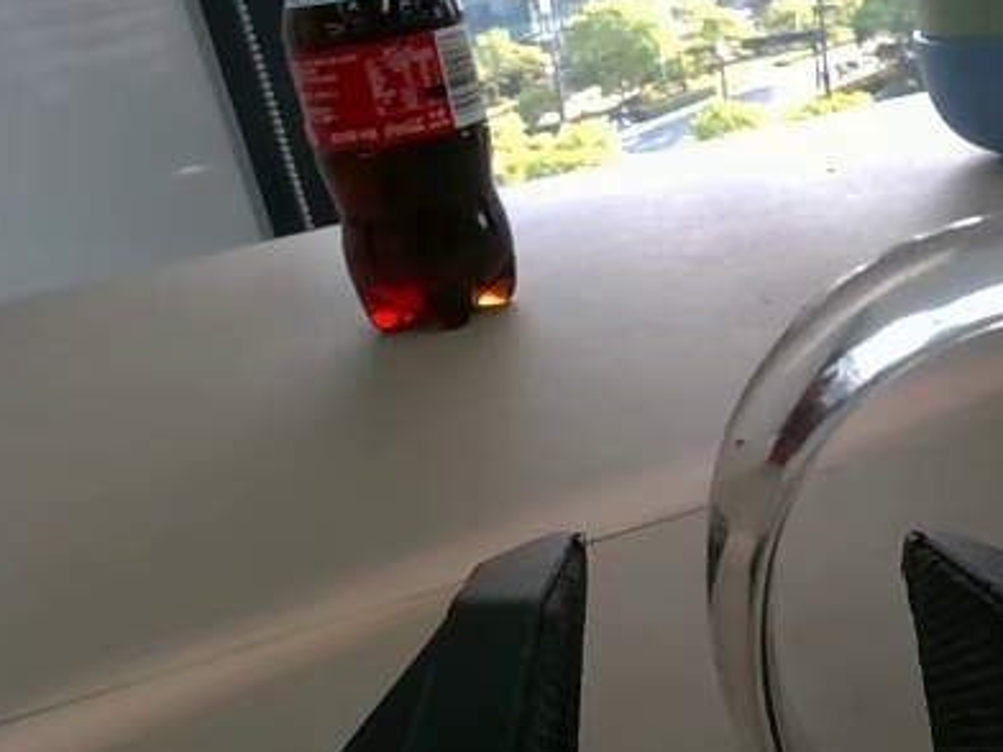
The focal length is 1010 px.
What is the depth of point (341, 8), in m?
0.298
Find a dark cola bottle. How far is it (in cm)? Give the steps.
Pixel: (397, 111)
Opposite edges: (303, 113), (477, 73)
Span in pixels = √((477 − 303)² + (113 − 73)²) = 179 px
Actual span ≈ 5.7 cm
Depth = focal length × actual span ÷ span in pixels = 1010 × 5.7 ÷ 179 = 32.2 cm
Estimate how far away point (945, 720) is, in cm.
9.1
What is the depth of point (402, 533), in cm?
21.7
